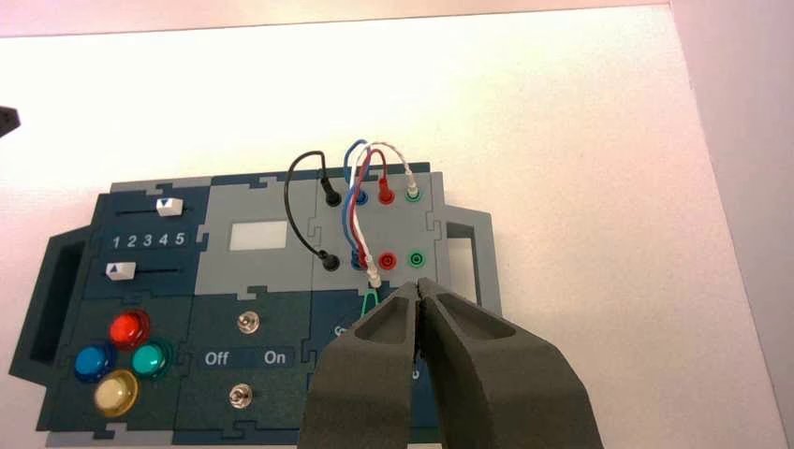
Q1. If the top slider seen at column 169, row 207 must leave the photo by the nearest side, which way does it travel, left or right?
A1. Left.

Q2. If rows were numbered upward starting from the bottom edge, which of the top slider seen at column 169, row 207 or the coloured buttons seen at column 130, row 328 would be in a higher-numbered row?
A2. The top slider.

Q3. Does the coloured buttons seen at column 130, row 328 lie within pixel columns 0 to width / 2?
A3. Yes.

